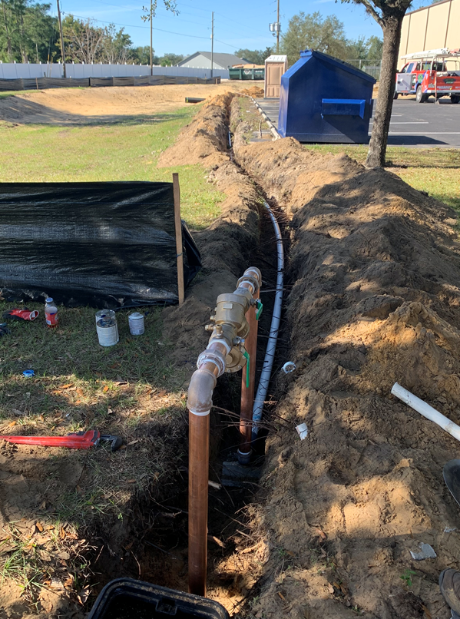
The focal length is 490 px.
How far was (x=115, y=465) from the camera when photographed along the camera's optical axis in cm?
340

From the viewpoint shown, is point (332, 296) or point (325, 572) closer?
point (325, 572)

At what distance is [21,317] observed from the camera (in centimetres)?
543

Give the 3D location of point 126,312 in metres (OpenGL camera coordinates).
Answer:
(-1.20, -0.04, -5.72)

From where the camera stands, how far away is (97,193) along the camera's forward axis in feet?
18.1

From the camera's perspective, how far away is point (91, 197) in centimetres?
552

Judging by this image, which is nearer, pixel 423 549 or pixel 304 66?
pixel 423 549

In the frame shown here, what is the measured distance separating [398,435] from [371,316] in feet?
4.09

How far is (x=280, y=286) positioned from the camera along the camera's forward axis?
20.5 feet

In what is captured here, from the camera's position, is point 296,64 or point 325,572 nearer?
point 325,572

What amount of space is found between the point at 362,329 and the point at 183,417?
5.31 feet

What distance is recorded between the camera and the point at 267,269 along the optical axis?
7358 mm

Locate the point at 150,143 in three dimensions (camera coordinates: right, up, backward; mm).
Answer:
(-2757, 5785, -17451)

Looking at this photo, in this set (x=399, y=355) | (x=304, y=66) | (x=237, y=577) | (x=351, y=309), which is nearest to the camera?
(x=237, y=577)

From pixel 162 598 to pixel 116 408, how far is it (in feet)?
5.72

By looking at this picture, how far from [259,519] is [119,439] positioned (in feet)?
3.97

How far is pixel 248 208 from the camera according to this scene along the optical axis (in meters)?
8.41

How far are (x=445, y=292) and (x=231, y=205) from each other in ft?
15.0

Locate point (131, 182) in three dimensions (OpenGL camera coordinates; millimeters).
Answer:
(-1062, 1369, -5388)

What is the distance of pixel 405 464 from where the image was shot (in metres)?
2.80

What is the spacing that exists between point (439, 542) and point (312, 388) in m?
1.42

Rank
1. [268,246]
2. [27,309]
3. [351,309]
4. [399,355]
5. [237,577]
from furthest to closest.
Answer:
[268,246] → [27,309] → [351,309] → [399,355] → [237,577]

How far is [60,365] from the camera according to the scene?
4617 mm
